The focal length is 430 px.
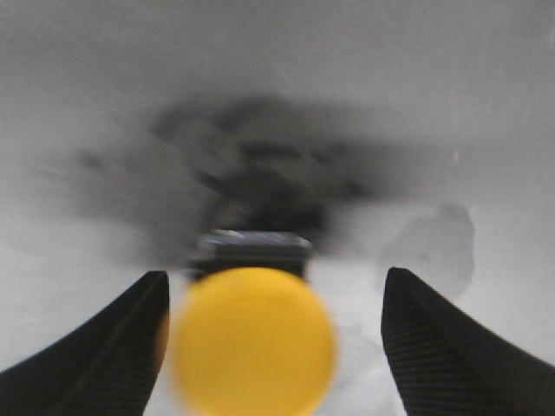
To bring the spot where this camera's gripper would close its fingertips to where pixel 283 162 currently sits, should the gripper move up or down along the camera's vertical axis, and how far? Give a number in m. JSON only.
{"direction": "up", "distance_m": 0.043}

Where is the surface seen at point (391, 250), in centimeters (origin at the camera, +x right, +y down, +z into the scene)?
(4.6, 2.2, 17.1)

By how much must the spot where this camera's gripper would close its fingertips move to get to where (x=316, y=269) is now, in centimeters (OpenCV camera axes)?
(1.6, -0.1, 5.0)

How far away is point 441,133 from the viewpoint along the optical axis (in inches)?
6.61

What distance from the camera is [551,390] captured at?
0.215 ft

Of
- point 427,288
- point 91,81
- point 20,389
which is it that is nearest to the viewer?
point 20,389

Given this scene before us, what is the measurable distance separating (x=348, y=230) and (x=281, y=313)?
79 millimetres

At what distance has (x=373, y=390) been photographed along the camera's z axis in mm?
177

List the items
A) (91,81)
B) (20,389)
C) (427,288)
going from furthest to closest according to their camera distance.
(91,81)
(427,288)
(20,389)

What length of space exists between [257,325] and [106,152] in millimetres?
100

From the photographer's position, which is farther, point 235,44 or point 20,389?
point 235,44

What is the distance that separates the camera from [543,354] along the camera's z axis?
0.585ft

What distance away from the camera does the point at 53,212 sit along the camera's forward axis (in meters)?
0.164

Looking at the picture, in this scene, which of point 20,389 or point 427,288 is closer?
point 20,389

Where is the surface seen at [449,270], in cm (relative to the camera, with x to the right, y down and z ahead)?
(6.9, 3.0, 17.3)

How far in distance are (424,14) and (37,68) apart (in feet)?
0.475

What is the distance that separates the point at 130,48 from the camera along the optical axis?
0.524 ft

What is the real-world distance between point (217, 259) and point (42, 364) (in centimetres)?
6.4

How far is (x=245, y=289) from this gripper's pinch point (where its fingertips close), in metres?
0.025

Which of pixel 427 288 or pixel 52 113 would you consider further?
pixel 52 113

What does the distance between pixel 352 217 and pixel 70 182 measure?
10.8cm

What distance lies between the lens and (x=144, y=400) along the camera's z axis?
0.099m

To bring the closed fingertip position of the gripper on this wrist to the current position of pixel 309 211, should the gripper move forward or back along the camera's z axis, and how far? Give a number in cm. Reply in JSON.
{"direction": "forward", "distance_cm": 4.8}

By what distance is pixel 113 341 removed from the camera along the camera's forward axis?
0.081 m

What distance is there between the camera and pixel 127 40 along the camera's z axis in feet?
0.523

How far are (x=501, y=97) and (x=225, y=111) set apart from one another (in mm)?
106

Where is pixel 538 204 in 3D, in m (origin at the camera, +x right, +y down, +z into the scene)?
(0.104, 0.004, 0.172)
